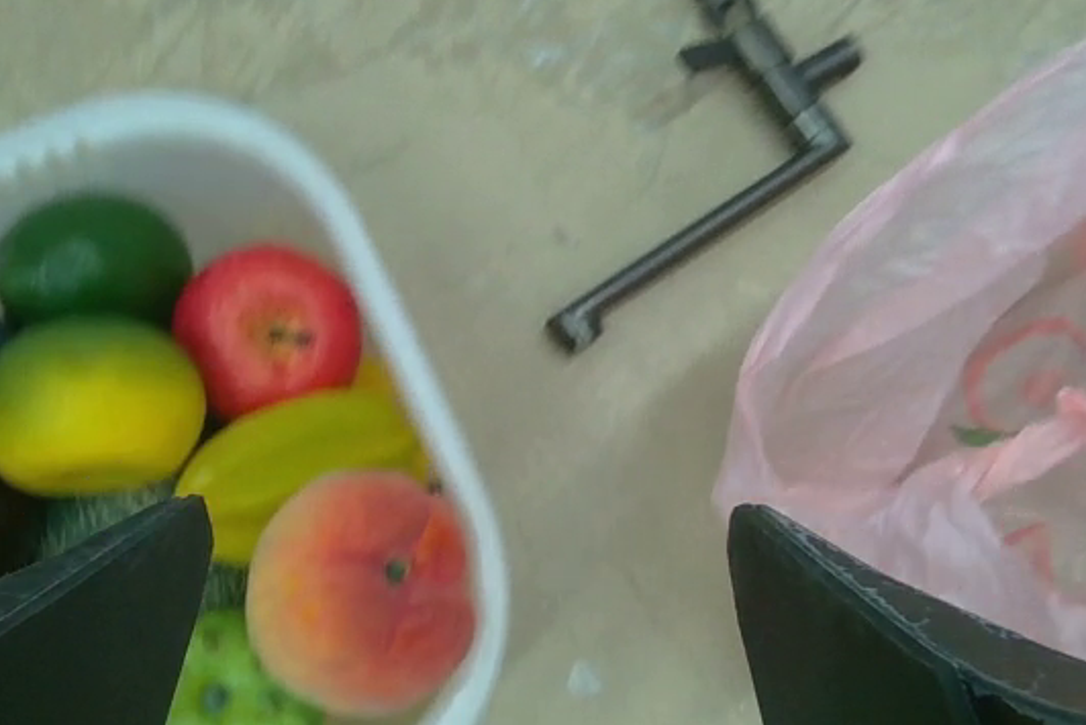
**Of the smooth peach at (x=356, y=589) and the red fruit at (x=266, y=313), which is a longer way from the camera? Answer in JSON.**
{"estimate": "red fruit"}

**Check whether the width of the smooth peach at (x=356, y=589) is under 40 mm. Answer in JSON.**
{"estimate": false}

